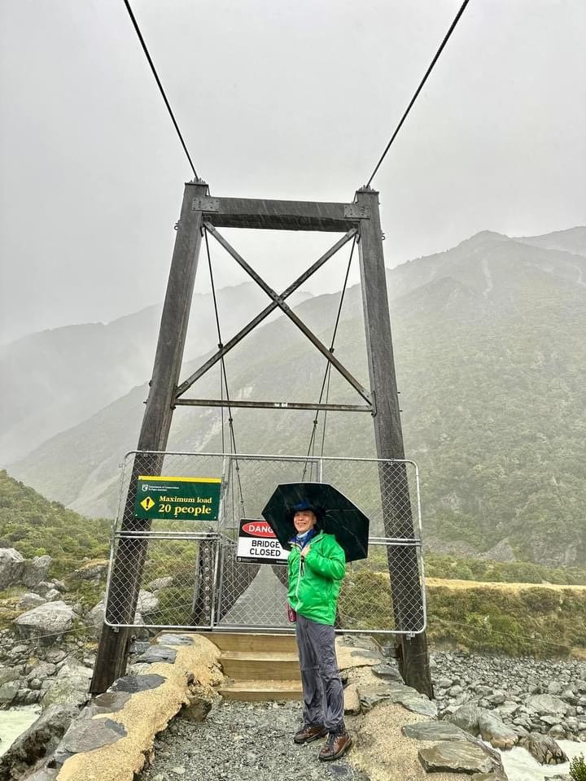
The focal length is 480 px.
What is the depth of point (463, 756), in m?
2.352
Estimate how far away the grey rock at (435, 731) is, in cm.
279.1
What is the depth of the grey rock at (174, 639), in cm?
443.4
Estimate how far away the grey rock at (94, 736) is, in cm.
266.0
